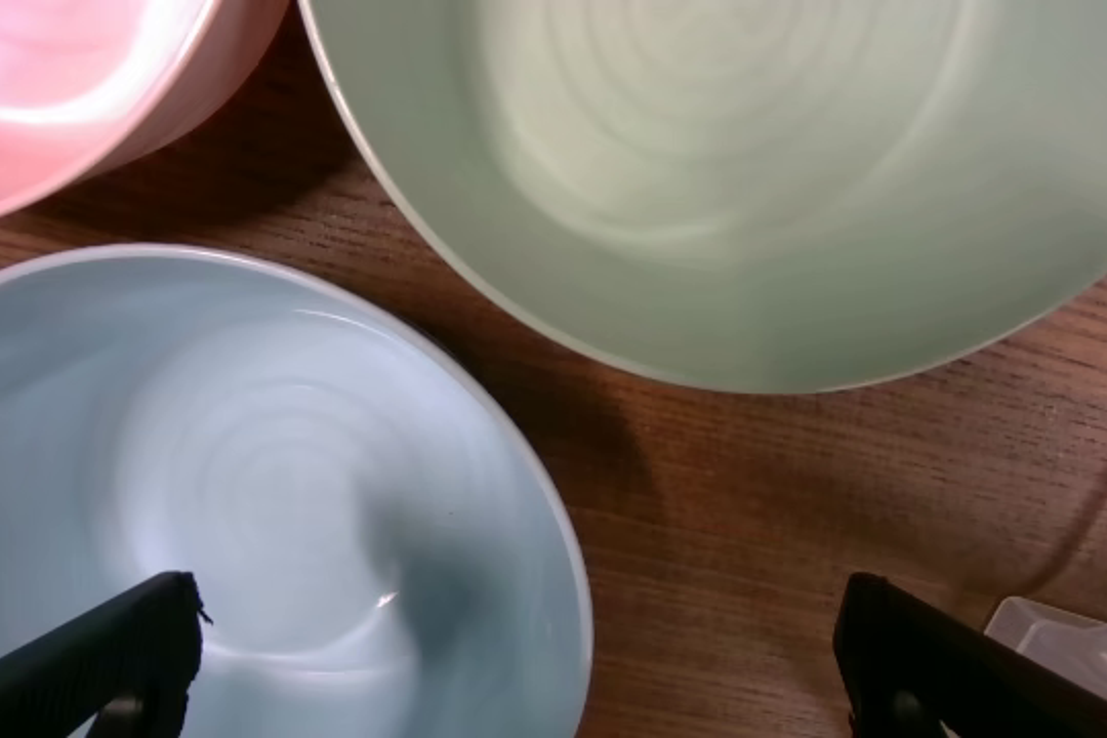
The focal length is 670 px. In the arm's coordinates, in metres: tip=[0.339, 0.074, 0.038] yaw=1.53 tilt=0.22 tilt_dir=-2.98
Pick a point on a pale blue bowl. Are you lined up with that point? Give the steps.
Pale blue bowl: pixel (154, 408)
Going straight down, the gripper lands at: (521, 543)
Error right in the picture ≈ -0.080 m
Error up in the picture ≈ 0.014 m
Picture right, in the arm's axes = (cos(yaw), sin(yaw)) = (cos(1.53), sin(1.53)) = (0.041, 0.999)
Picture up, in the arm's axes = (-sin(yaw), cos(yaw)) = (-0.999, 0.041)
Move = error right * picture right + error up * picture up = -0.080 * (0.041, 0.999) + 0.014 * (-0.999, 0.041) = (-0.017, -0.079) m
Goal = tip + move = (0.339, 0.074) + (-0.017, -0.079) = (0.322, -0.005) m
Distance to move = sqrt((-0.017)^2 + (-0.079)^2) = 0.081 m
Lined up (within 0.02 m)? 0.081 >= 0.02, so no
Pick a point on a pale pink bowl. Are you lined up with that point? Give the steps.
Pale pink bowl: pixel (25, 91)
Going straight down, the gripper lands at: (521, 543)
Error right in the picture ≈ -0.098 m
Error up in the picture ≈ 0.076 m
Picture right, in the arm's axes = (cos(yaw), sin(yaw)) = (cos(1.53), sin(1.53)) = (0.041, 0.999)
Picture up, in the arm's axes = (-sin(yaw), cos(yaw)) = (-0.999, 0.041)
Move = error right * picture right + error up * picture up = -0.098 * (0.041, 0.999) + 0.076 * (-0.999, 0.041) = (-0.080, -0.095) m
Goal = tip + move = (0.339, 0.074) + (-0.080, -0.095) = (0.259, -0.021) m
Distance to move = sqrt((-0.080)^2 + (-0.095)^2) = 0.124 m
Lined up (within 0.02 m)? 0.124 >= 0.02, so no
